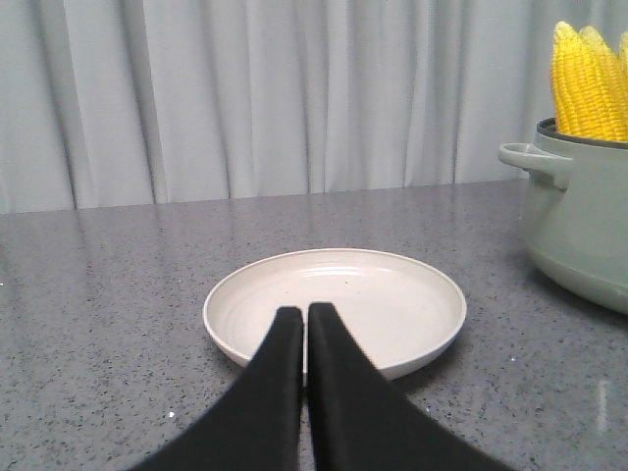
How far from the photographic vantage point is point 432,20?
2.368ft

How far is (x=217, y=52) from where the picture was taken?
0.746m

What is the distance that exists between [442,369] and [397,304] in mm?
81

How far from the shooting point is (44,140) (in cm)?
74.7

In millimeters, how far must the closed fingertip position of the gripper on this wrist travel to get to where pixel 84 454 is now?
222

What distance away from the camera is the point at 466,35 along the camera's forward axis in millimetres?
751

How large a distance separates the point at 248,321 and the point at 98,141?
1.612ft

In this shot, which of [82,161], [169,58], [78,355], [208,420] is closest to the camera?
[208,420]

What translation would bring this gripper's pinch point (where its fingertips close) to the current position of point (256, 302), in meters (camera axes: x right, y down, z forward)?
(-0.040, 0.045, 0.291)

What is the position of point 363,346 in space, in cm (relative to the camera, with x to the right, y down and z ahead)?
(4.3, 9.5, 35.0)

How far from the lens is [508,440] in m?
0.267

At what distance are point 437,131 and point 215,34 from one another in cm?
38.0

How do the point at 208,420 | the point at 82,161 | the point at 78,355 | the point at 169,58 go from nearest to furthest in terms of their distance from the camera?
the point at 208,420, the point at 78,355, the point at 169,58, the point at 82,161

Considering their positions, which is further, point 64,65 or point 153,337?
point 64,65

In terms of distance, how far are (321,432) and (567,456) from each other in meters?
0.238

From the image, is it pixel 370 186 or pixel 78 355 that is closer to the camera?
pixel 78 355

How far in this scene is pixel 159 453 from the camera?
61mm

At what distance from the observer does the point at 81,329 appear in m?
0.410

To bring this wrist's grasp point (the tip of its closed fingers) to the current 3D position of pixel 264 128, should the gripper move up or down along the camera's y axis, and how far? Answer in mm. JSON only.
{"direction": "up", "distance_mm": 166}

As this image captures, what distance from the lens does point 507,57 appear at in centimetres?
74.8

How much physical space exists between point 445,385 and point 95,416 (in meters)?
0.221

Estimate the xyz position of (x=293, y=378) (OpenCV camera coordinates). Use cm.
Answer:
(-0.2, 2.8, 8.3)

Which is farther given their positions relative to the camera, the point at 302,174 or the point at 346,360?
the point at 302,174

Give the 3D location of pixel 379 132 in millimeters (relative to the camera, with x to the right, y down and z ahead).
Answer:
(124, -134, 794)

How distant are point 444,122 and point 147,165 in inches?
18.94

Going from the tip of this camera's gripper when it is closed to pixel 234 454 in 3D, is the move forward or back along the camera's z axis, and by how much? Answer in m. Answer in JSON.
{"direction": "back", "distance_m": 0.060}

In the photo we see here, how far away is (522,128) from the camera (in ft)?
2.618
